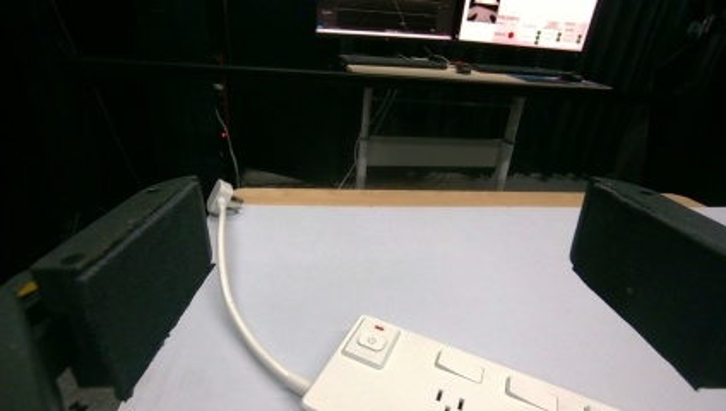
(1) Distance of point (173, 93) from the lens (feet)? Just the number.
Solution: 4.6
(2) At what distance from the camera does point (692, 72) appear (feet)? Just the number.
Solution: 4.4
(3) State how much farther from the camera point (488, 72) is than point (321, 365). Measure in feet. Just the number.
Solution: 4.5
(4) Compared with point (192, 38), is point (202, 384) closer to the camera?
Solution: Yes.
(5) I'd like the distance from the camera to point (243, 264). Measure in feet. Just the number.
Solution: 1.2
